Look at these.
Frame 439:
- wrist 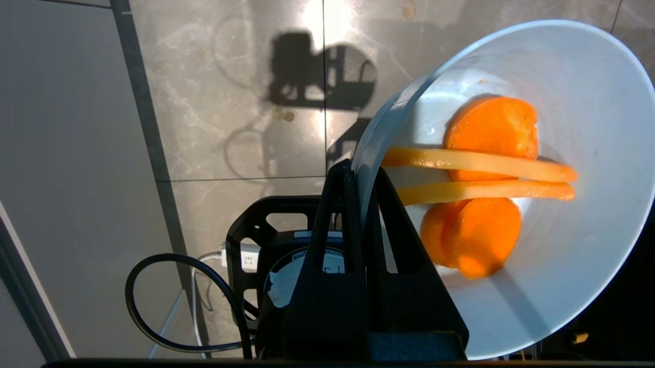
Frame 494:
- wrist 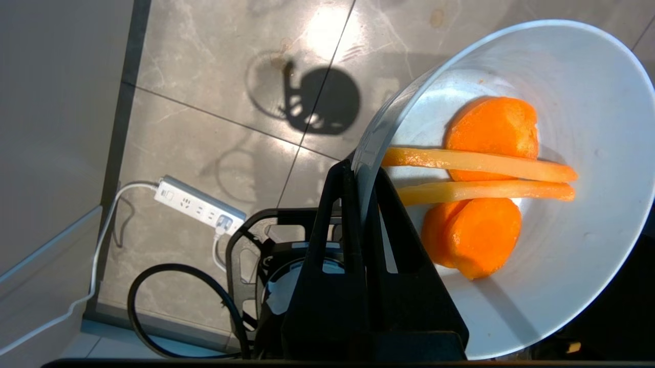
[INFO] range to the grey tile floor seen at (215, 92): 71.4 cm
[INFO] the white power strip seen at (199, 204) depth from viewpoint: 77.4 cm
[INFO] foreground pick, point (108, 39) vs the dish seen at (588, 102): the dish seen at (588, 102)
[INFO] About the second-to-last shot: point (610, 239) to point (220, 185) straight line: 74.2 cm
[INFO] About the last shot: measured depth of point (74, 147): 53.5 cm
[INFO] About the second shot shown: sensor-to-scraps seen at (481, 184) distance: 19.5 cm
